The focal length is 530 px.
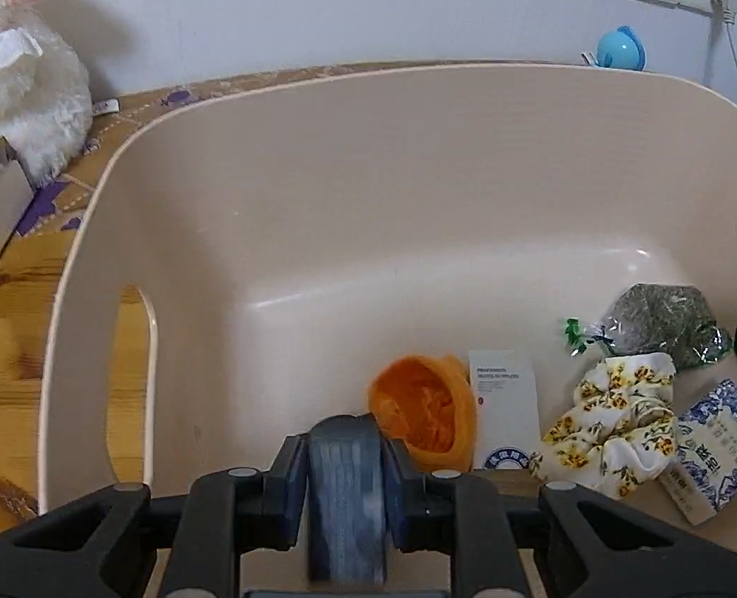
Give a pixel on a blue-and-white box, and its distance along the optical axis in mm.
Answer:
(723,444), 196 mm

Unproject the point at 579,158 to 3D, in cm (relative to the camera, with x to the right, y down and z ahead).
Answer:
(11.0, -7.4, 25.2)

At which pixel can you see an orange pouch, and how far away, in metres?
(427, 403), 0.211 metres

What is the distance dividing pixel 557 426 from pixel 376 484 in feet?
0.388

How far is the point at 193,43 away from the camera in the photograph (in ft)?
1.415

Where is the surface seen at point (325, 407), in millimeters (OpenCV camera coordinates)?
(-20, 50, 239)

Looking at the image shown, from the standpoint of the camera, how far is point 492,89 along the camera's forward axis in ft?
0.718

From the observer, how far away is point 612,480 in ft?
0.583

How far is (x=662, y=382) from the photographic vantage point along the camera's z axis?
204 mm

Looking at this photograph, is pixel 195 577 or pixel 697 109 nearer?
pixel 195 577

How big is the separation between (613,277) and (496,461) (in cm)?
14.2

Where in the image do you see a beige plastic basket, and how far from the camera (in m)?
(273, 97), 0.202 m

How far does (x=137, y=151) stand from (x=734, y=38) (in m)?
0.650

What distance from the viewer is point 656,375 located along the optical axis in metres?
0.208

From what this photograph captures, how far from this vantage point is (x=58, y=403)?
11.3cm

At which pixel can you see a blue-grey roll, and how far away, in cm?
(346, 519), 11.8 cm

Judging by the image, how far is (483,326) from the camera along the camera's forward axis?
0.865 feet

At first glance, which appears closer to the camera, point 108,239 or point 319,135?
point 108,239

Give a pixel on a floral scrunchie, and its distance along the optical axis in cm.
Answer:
(613,427), 19.5 cm

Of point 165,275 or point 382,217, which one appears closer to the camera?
point 165,275

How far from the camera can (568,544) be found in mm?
74

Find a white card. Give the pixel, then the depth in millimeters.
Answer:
(507, 410), 218 millimeters
